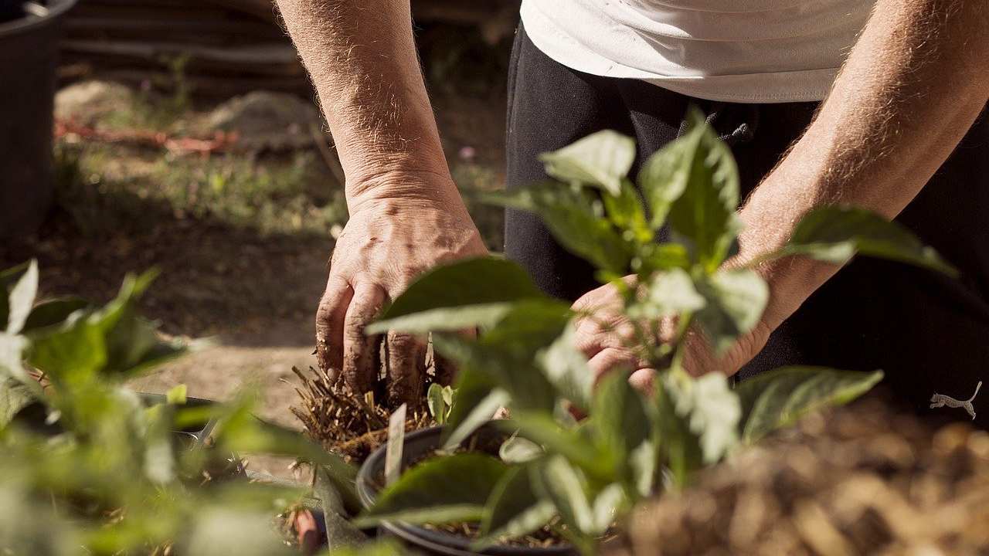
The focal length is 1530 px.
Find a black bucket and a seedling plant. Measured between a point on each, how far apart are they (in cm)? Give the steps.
Black bucket: at (428, 535), depth ≈ 109.6 cm
Seedling plant: at (561, 376), depth ≈ 99.8 cm
Gap across the image ≈ 15.1 cm
Depth gap = 109.6 − 99.8 = 9.8 cm
Distance = √(gap across the image² + depth gap²) = √(15.1² + 9.8²) = 18.0 cm
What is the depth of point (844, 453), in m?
0.923
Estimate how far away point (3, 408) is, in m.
1.076
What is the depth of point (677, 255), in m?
1.007
